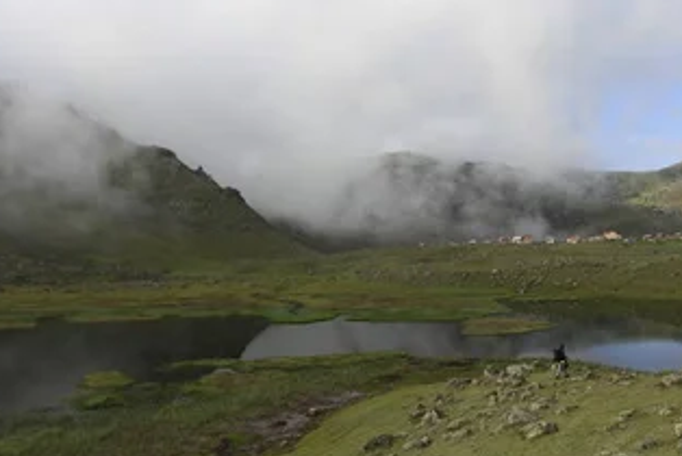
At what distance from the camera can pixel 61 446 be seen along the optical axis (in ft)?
258

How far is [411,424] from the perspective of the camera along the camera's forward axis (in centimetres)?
6372

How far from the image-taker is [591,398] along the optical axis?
166 ft

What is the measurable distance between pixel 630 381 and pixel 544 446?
18232 mm

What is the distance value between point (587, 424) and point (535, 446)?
4207 millimetres

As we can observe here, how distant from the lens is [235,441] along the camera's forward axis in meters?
79.1

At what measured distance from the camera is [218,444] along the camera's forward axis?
256 feet

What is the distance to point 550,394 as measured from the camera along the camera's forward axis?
55.8 m

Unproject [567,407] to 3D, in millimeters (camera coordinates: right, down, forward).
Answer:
(15779, 12473, 49108)

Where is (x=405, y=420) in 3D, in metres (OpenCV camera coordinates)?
(6.10, 17.97, 66.89)

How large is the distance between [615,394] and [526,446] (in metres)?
12.2

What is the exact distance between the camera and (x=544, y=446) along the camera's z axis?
4039 cm

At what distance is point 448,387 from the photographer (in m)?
78.0

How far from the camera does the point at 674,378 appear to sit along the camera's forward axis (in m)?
49.6

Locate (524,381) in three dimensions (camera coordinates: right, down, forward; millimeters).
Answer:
(17107, 14285, 65830)
